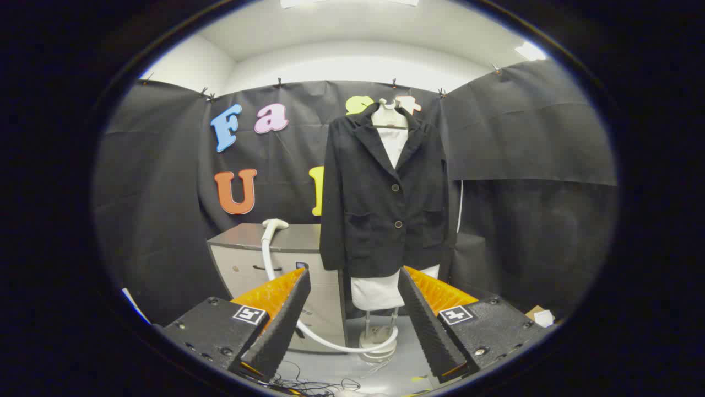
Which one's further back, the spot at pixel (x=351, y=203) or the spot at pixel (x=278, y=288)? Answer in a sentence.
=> Of the pair the spot at pixel (x=351, y=203) and the spot at pixel (x=278, y=288), the one farther out is the spot at pixel (x=351, y=203).
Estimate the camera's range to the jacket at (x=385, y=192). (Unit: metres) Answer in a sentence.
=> The camera is separated from the jacket at (x=385, y=192) by 0.538 metres.
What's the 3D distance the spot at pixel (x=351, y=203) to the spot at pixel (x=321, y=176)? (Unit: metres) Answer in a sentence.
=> Measured point to point, the spot at pixel (x=351, y=203) and the spot at pixel (x=321, y=176) are 0.512 metres apart.
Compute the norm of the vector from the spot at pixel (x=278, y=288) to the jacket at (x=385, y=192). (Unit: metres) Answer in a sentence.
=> The spot at pixel (x=278, y=288) and the jacket at (x=385, y=192) sit about 0.470 metres from each other.
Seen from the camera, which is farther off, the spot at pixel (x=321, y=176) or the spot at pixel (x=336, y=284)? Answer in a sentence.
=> Between the spot at pixel (x=321, y=176) and the spot at pixel (x=336, y=284), the object deeper in the scene is the spot at pixel (x=321, y=176).
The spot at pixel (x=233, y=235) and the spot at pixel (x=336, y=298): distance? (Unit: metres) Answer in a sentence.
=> The real-world distance between the spot at pixel (x=233, y=235) and the spot at pixel (x=336, y=298) is approximately 0.512 metres.
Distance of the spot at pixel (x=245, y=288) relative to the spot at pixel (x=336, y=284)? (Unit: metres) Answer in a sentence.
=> The 3D distance between the spot at pixel (x=336, y=284) and the spot at pixel (x=245, y=288) comes to 0.383 metres.
